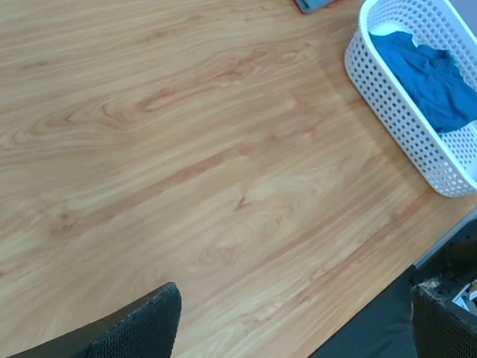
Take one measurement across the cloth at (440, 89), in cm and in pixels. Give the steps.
True size ~ 19.8 cm
Edges: (398, 32), (466, 124)
Size in pixels = sqrt((466 - 398)**2 + (124 - 32)**2) = 114 px
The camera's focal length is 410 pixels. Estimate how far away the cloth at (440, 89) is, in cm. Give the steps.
Distance = focal length * true size / size in pixels = 410 * 19.8 / 114 = 71.2 cm
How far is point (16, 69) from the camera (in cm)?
43.1
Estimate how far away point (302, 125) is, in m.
0.589
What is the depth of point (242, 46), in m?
0.573
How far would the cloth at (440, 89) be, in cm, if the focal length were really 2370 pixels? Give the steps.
Distance = focal length * true size / size in pixels = 2370 * 19.8 / 114 = 411.6 cm
